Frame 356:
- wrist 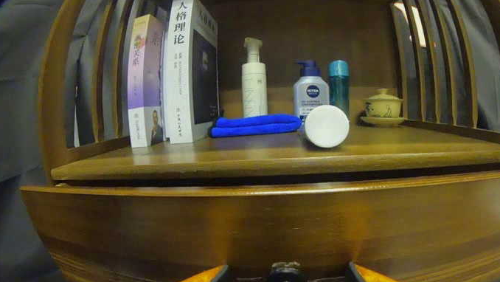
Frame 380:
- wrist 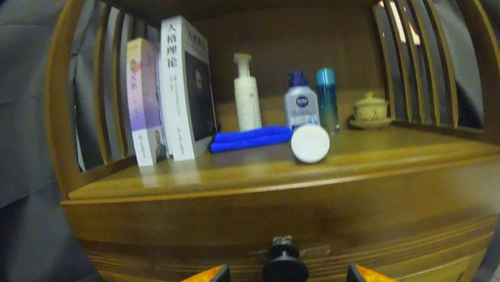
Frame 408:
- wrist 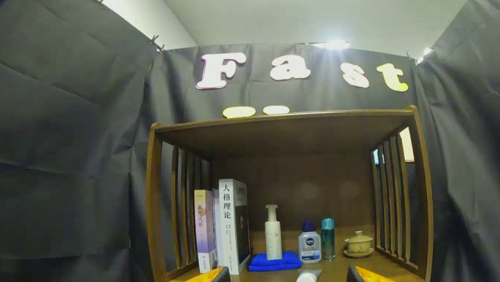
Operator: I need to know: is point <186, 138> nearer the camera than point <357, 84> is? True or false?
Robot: True.
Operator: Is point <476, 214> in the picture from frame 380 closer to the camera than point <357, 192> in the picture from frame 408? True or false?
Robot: True.
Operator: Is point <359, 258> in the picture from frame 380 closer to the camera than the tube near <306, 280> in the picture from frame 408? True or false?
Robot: True.
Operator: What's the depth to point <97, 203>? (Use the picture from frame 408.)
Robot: 83.9 cm.
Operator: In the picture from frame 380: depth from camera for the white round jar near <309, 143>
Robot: 22.1 cm.
